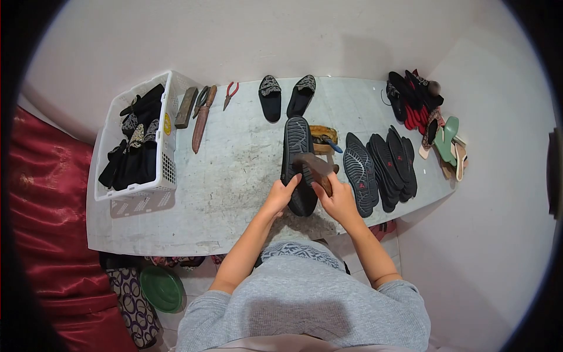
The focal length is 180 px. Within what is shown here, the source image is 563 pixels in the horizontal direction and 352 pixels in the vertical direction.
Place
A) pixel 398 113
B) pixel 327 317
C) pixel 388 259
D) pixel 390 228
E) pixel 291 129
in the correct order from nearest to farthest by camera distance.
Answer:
pixel 327 317, pixel 388 259, pixel 291 129, pixel 398 113, pixel 390 228

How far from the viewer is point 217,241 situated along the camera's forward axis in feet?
1.681

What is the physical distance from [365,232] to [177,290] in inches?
58.11

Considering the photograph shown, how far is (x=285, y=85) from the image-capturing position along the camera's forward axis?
709 millimetres

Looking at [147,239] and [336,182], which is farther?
[147,239]

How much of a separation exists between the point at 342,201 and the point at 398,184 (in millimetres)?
354

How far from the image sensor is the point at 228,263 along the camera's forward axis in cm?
34.8

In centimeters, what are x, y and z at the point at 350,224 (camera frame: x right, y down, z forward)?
(12.9, 9.9, 33.3)

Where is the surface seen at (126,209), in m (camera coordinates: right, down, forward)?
(-0.640, 0.144, 0.502)

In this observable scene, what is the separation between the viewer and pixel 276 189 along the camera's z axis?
417mm

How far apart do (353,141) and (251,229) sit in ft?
1.609

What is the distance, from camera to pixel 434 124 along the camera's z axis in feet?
2.064

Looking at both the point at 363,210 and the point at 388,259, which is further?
the point at 363,210

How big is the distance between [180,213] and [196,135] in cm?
28.9

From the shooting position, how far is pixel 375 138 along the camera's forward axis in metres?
0.635

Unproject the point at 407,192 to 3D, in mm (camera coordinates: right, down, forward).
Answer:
(459, 69, 566)

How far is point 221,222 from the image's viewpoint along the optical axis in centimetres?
53.6

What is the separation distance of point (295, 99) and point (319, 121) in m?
0.128

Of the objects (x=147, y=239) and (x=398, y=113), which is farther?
(x=398, y=113)

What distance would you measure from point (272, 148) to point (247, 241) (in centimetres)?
35.7

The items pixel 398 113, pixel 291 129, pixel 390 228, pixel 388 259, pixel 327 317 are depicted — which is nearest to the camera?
pixel 327 317

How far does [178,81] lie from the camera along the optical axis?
1.930ft

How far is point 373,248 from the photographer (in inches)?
12.69
